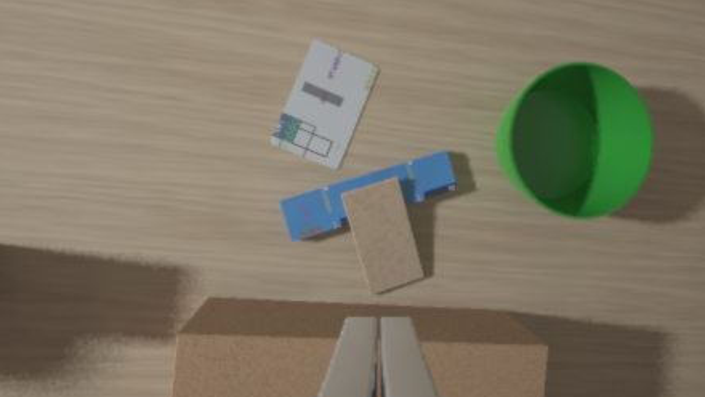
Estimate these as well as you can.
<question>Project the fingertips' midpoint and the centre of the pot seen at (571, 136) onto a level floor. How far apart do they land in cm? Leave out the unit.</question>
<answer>18.1</answer>
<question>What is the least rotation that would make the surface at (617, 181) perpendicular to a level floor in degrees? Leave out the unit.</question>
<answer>12</answer>
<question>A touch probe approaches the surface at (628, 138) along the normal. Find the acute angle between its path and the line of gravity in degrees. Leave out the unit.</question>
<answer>78</answer>
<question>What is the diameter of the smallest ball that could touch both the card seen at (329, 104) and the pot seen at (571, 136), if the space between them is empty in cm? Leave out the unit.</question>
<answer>10.2</answer>
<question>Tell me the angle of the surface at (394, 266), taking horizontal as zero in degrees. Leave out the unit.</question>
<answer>9</answer>
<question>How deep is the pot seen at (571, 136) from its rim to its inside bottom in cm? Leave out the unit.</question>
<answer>4.4</answer>
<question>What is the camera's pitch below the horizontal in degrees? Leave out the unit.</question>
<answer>84</answer>
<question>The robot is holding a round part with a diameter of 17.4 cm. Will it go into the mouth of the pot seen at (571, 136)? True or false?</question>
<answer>false</answer>
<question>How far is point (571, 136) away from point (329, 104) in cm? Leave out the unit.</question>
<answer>19.9</answer>
